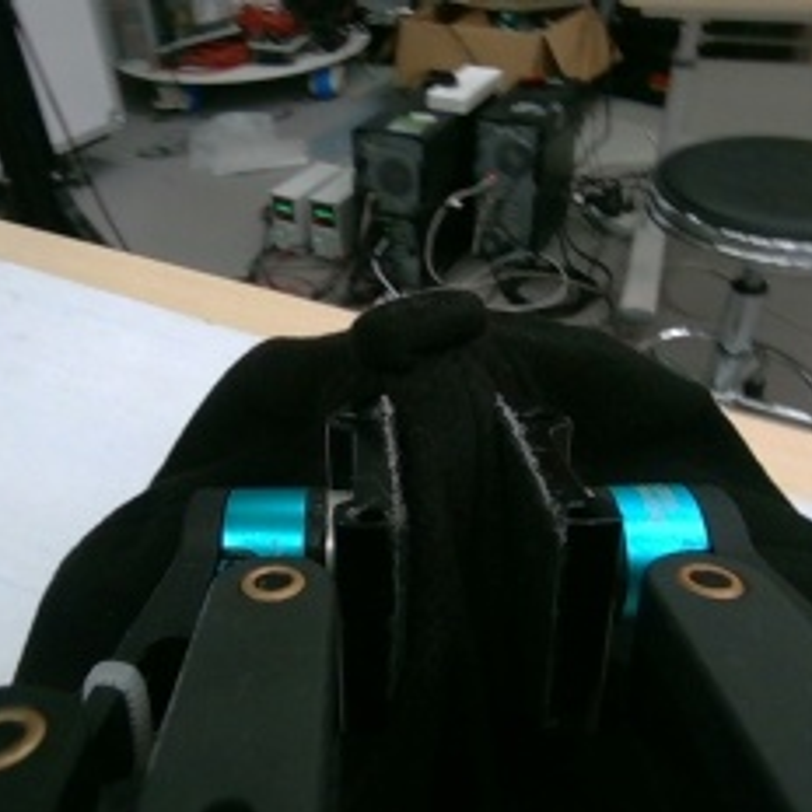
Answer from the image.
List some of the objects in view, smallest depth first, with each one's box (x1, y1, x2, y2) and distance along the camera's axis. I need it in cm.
1. cardboard box: [396, 4, 616, 88], 241.4 cm
2. clear plastic bag: [189, 112, 308, 175], 259.4 cm
3. round white table: [119, 32, 371, 108], 289.2 cm

